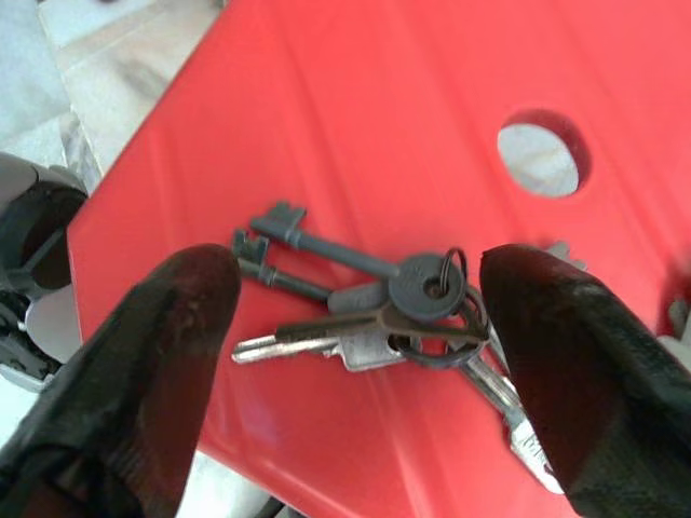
What is the depth value of the point at (205, 98)? Reply in plain English. The scene depth at the point at (205, 98) is 14.6 centimeters.
Which is closest to the camera between the point at (556, 51) and the point at (545, 435)? Reply in plain English. Out of the point at (556, 51) and the point at (545, 435), closest to the camera is the point at (545, 435).
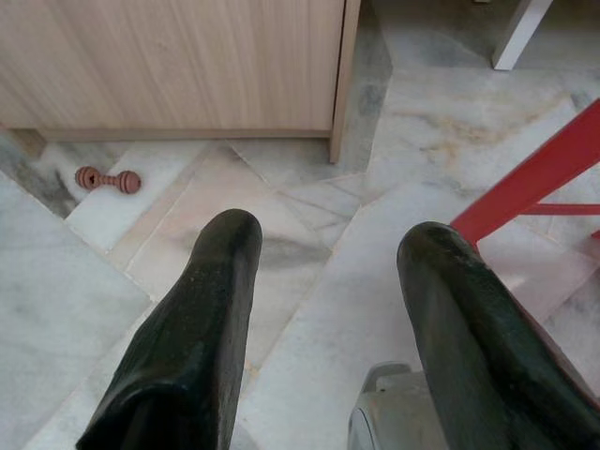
What is the depth value of the point at (177, 98)? Reply in plain English. The scene depth at the point at (177, 98) is 56.0 centimeters.
Which is closest to the camera between the point at (227, 77) and the point at (64, 239)? Reply in plain English. Out of the point at (227, 77) and the point at (64, 239), closest to the camera is the point at (227, 77).
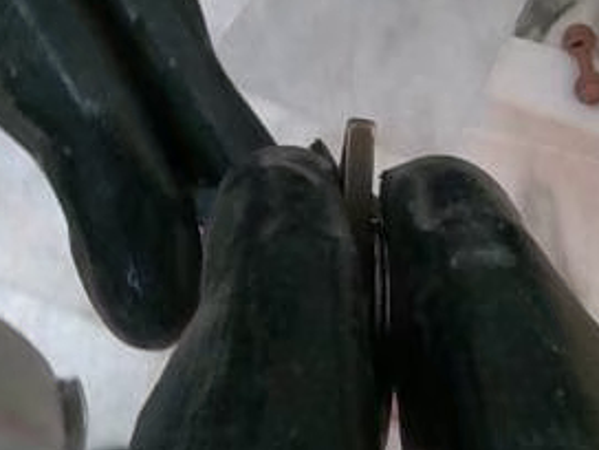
What is the depth value of the point at (487, 43)? Reply in plain English. The scene depth at the point at (487, 43) is 107.1 centimeters.
Which is closest to the camera between the point at (318, 65) and the point at (366, 391)? Reply in plain English. Out of the point at (318, 65) and the point at (366, 391), closest to the camera is the point at (366, 391).
